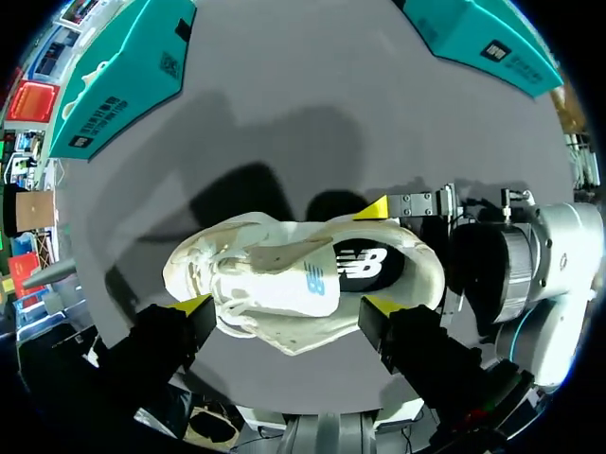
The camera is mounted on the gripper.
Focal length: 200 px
<question>What depth does the camera see pixel x=342, y=320 at?</question>
<answer>14.7 cm.</answer>
<question>How far off is pixel x=350, y=130 from pixel x=441, y=99?</question>
<answer>15.1 cm.</answer>
<question>Which one is closer to the lens, pixel x=190, y=309 or pixel x=350, y=130, in this image?</question>
<answer>Pixel x=190, y=309.</answer>
<question>Please report the distance between the lens and pixel x=197, y=115.</question>
<answer>22.6 cm.</answer>
